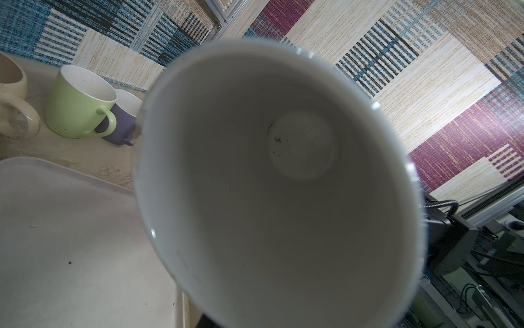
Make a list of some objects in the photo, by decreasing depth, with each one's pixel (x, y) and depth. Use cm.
- patterned rug: [128, 43]; 55.3 cm
- purple mug: [126, 108]; 44.0 cm
- green mug: [79, 99]; 30.4 cm
- white tray: [76, 250]; 24.5 cm

